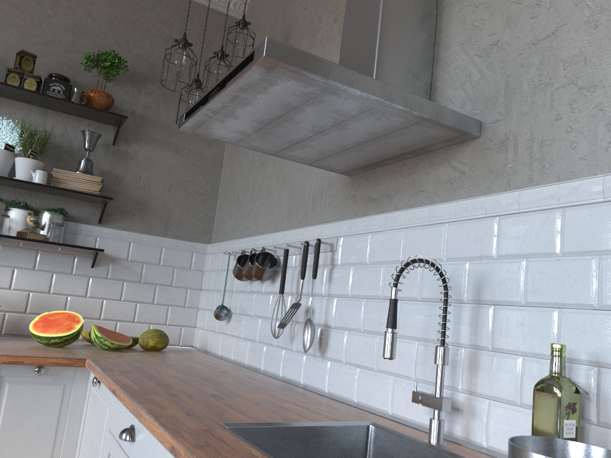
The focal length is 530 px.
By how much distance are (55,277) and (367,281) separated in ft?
6.57

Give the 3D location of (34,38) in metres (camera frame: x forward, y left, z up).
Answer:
(3.06, 1.70, 1.10)

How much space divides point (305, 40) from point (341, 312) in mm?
1559

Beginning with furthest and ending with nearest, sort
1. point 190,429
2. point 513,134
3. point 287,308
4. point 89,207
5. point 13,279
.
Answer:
point 89,207, point 13,279, point 287,308, point 513,134, point 190,429

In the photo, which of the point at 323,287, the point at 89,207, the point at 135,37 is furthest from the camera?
the point at 135,37

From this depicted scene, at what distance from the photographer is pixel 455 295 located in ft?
4.91

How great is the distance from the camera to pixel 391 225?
1.81 metres

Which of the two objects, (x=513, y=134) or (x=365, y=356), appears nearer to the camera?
(x=513, y=134)

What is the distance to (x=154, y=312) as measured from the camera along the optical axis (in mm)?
3234

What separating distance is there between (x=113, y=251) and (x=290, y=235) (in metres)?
1.30

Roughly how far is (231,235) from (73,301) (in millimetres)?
964

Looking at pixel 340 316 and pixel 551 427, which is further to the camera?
pixel 340 316

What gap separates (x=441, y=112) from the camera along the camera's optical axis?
4.93ft

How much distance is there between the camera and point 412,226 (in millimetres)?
1719

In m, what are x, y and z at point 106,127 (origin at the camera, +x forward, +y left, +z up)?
(3.22, 1.35, 0.62)

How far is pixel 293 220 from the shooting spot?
2543 millimetres

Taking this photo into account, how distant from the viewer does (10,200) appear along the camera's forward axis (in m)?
2.93

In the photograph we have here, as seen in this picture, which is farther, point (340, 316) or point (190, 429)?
point (340, 316)

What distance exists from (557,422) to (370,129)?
95cm

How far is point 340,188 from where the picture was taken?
2225 millimetres

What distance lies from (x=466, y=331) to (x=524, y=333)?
19 cm

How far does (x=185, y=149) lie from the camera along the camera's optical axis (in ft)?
11.4

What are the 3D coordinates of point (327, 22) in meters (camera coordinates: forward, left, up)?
(2.61, 0.01, 1.02)
